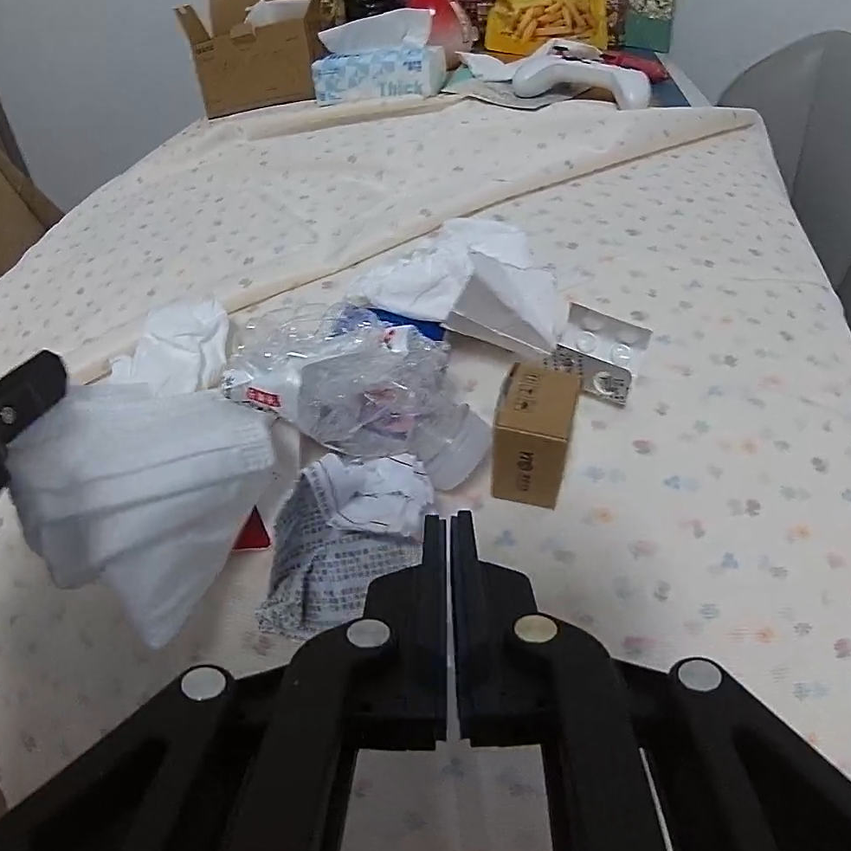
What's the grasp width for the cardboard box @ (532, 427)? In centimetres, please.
Something like 2.5 centimetres.
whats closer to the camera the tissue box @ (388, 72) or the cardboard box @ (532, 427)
The cardboard box is in front.
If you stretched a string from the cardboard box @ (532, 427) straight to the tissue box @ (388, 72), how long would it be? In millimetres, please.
roughly 496 millimetres
